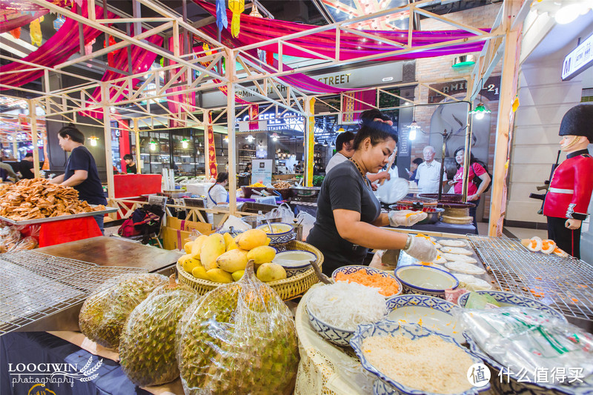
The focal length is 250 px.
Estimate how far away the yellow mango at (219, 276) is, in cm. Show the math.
Edges: (206, 273), (232, 278)
True span ≈ 11.2 cm
Apparent span = sqrt((232 - 206)^2 + (278 - 273)^2) = 26 px
Depth = focal length * true span / apparent span = 250 * 11.2 / 26 = 107.7 cm
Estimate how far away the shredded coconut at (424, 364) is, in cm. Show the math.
Edges: (366, 359), (472, 360)
True span ≈ 24.8 cm
Apparent span = sqrt((472 - 366)^2 + (360 - 359)^2) = 106 px
Depth = focal length * true span / apparent span = 250 * 24.8 / 106 = 58.5 cm
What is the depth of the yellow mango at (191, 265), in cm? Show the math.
Edges: (184, 270), (199, 259)
True span ≈ 8.5 cm
Apparent span = sqrt((199 - 184)^2 + (270 - 259)^2) = 19 px
Depth = focal length * true span / apparent span = 250 * 8.5 / 19 = 111.8 cm
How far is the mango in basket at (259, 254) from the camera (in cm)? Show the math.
Edges: (247, 258), (276, 252)
True span ≈ 12.6 cm
Apparent span = sqrt((276 - 247)^2 + (258 - 252)^2) = 30 px
Depth = focal length * true span / apparent span = 250 * 12.6 / 30 = 105.0 cm
